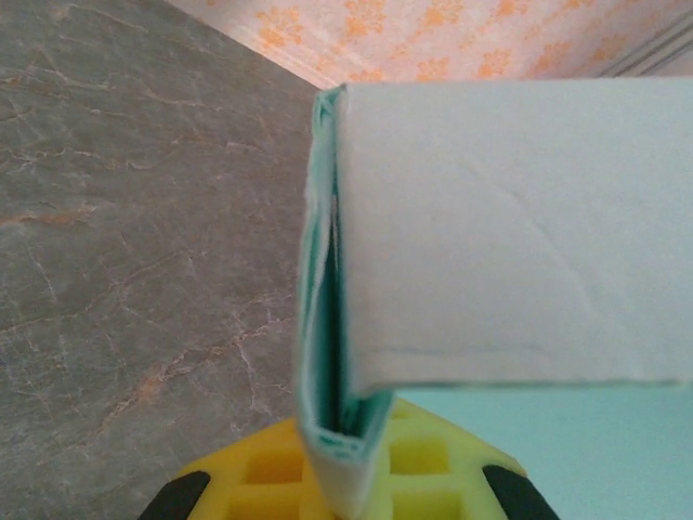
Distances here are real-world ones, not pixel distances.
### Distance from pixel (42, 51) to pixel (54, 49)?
Approximately 1 centimetre.

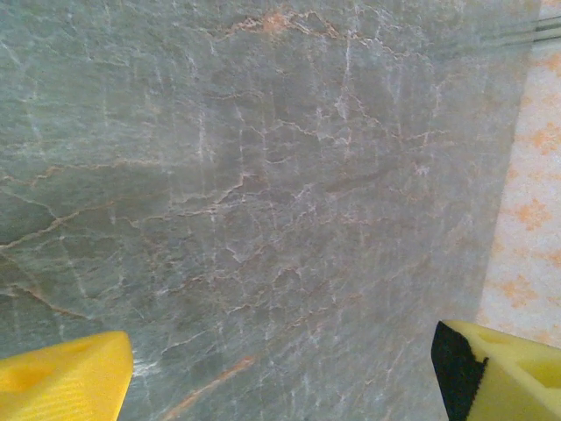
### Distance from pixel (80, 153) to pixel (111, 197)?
Approximately 2 centimetres.

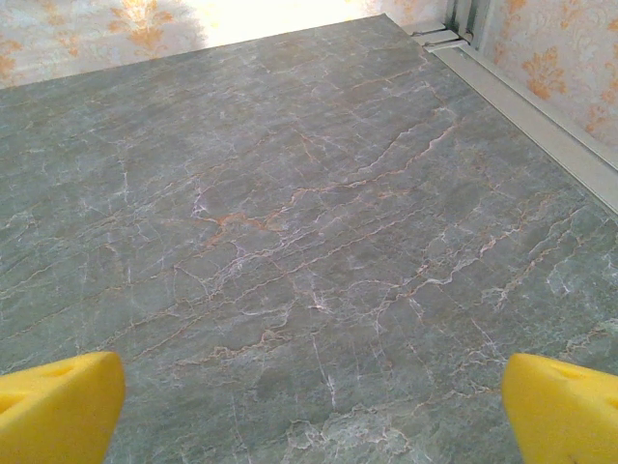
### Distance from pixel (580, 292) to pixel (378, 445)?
Approximately 12 centimetres.

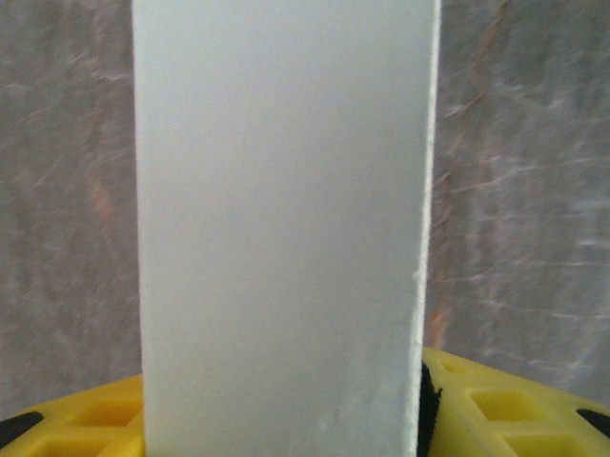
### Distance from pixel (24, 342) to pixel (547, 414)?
Approximately 26 centimetres.

